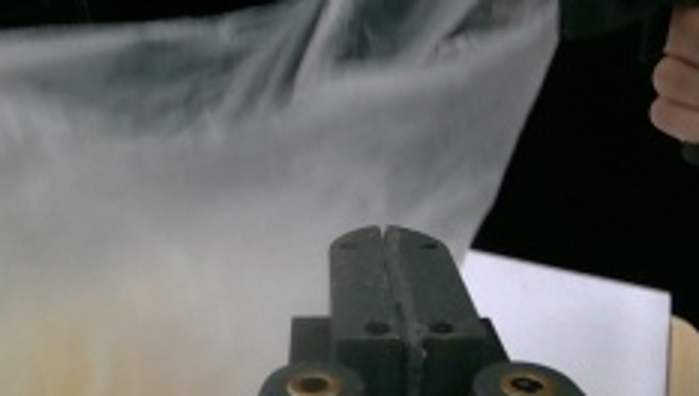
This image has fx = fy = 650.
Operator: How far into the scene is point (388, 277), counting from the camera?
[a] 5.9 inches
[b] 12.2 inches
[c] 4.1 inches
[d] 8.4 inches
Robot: c
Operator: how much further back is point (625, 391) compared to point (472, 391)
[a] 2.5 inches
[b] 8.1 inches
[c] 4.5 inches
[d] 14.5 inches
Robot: d
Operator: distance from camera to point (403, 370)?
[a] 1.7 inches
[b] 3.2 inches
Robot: b
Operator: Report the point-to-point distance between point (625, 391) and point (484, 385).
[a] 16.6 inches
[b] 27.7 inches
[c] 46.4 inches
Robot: a
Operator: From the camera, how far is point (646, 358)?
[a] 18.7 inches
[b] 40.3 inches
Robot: a
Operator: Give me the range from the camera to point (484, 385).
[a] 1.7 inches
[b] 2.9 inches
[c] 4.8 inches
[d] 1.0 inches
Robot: b
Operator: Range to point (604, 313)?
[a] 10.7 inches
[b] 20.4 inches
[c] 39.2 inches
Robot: b
